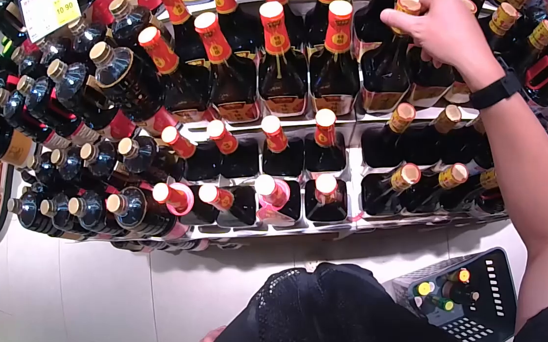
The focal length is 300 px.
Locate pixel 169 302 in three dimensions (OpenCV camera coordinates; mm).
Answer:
(-597, 715, 1505)

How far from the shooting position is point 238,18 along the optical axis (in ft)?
1.638

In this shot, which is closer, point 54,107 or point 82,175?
point 54,107

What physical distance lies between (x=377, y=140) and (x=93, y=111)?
0.554m

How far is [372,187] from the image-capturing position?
0.542 metres

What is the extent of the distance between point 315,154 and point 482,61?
0.403 m

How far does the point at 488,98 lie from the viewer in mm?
260

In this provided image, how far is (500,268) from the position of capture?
3.022 feet

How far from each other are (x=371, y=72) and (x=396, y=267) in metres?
1.159

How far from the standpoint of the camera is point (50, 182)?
61.7 centimetres

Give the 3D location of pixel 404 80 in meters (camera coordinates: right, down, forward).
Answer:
(0.216, -0.156, 0.464)

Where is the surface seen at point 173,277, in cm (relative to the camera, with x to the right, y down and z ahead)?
(-56.0, 57.0, 152.8)

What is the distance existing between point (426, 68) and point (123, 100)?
1.755 ft

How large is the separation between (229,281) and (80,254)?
3.606 feet

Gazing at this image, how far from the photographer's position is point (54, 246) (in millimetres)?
1749

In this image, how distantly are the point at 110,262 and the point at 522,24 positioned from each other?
83.87 inches

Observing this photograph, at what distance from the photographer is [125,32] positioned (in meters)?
0.462

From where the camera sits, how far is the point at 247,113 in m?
0.557

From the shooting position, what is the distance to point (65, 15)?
41.1cm
